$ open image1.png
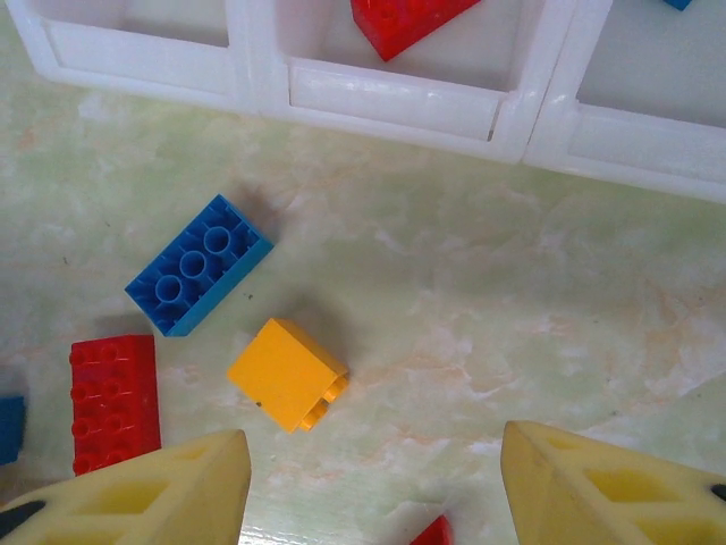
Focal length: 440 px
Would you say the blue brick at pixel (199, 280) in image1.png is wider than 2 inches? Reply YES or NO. NO
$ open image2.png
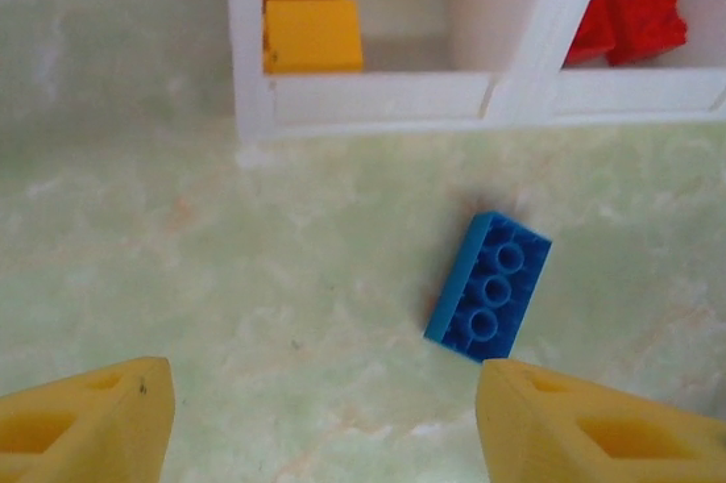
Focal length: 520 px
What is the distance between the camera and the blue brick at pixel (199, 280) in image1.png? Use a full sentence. Seen from the camera, the blue brick at pixel (199, 280) in image1.png lies at a depth of 8.2 inches.
